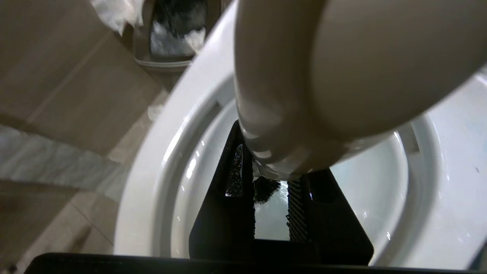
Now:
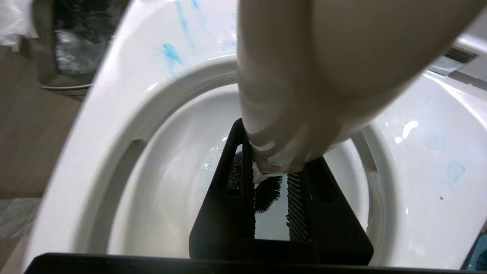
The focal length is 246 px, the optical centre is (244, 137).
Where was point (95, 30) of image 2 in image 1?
[175, 28]
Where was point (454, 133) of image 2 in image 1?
out of view
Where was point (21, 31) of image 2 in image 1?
[130, 18]
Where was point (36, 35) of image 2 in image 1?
[142, 24]
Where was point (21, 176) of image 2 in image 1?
[85, 143]
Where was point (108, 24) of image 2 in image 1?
[185, 26]
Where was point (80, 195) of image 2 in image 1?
[177, 130]
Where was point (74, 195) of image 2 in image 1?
[172, 130]
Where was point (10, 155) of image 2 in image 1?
[84, 122]
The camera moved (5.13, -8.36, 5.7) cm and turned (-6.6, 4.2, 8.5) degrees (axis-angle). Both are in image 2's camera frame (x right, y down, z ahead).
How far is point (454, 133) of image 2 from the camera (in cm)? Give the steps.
Match in image 1: out of view, so can't triangulate
Estimated depth: about 21.6 cm
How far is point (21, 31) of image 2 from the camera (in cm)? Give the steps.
Match in image 1: (130, 18)
Lens distortion: small
Corrected for the turn = (130, 18) rotated by (6.6, -4.2, -8.5) degrees = (78, -3)
Shift in x = 78 - 21 = 57 px
Pixels from centre = 78 - 244 = -166 px
Depth = (focal length * move right - pixels from centre * move ahead) / shift = (246 * 5.13 - (-166) * 5.7) / 57 = (1261.98 - (-946.2)) / 57 = 2208.18 / 57 = 38.7 cm
